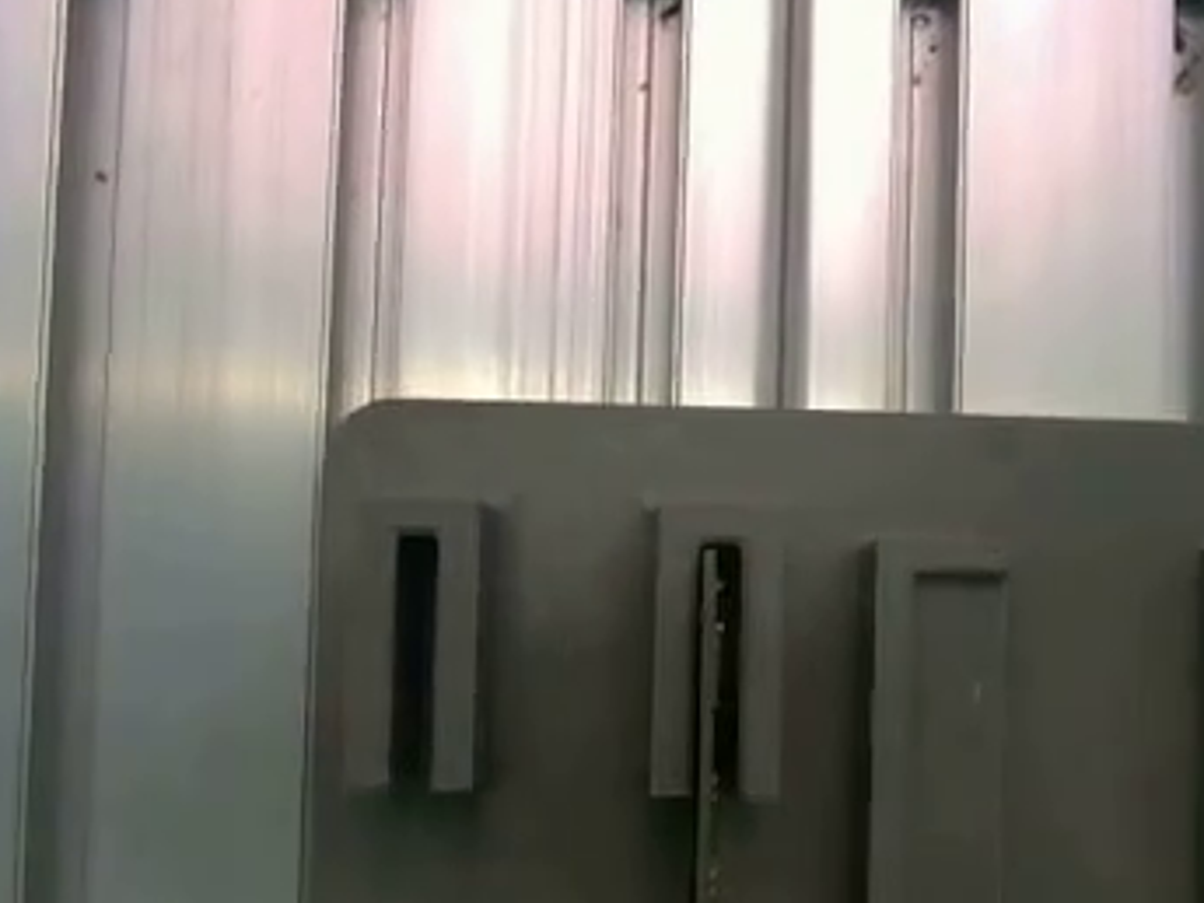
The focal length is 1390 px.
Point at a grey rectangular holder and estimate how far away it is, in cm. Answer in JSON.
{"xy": [932, 589], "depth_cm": 17.9}
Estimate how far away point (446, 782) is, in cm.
16.5
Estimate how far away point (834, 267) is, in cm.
19.7
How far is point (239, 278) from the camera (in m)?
0.20
